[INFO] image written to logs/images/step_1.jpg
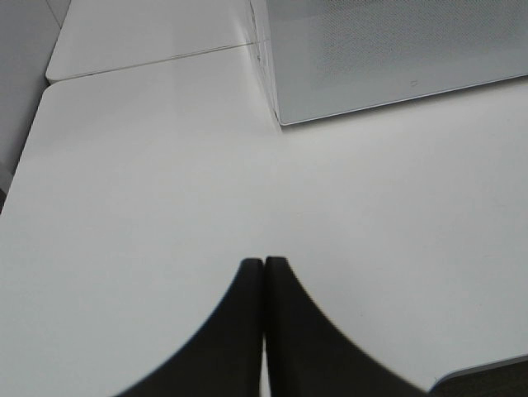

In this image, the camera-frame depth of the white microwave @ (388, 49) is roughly eighteen inches.
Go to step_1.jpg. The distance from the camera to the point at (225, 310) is three inches.
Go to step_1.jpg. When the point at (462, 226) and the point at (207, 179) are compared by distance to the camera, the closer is the point at (462, 226).
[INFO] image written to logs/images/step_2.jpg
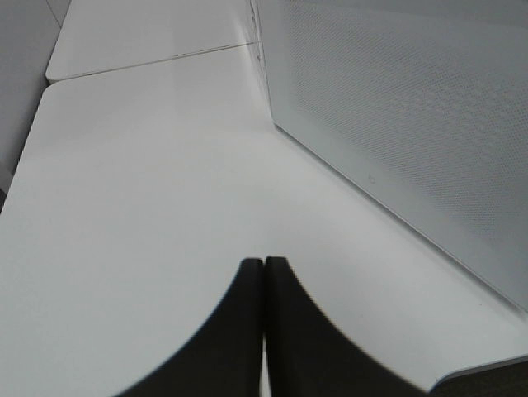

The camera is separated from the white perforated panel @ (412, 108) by thirteen inches.
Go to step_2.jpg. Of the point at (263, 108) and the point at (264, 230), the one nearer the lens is the point at (264, 230).
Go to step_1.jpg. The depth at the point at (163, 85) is twenty-five inches.
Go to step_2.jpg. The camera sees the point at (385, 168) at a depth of fifteen inches.
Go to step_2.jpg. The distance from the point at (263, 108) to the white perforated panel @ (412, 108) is eleven inches.
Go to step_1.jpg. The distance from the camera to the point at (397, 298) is fourteen inches.
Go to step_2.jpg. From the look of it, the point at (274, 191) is nineteen inches from the camera.
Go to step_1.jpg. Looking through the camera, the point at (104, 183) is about twenty inches away.
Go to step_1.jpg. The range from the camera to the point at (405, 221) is seventeen inches.
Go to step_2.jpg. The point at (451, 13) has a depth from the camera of ten inches.
